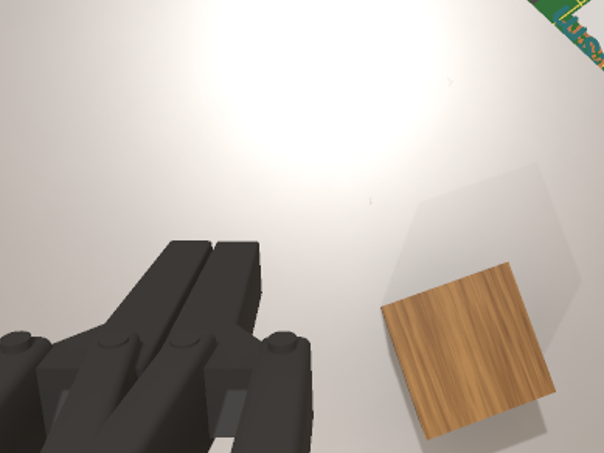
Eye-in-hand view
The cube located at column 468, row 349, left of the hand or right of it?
My answer: right.
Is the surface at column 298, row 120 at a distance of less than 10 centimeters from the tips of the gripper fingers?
No
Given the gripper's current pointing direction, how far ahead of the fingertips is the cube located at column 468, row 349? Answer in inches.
Roughly 3.7 inches ahead of the tips.
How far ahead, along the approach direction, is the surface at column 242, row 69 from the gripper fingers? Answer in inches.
The surface at column 242, row 69 is 7.4 inches ahead.
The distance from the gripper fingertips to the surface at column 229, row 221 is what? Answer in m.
Something like 0.170 meters.
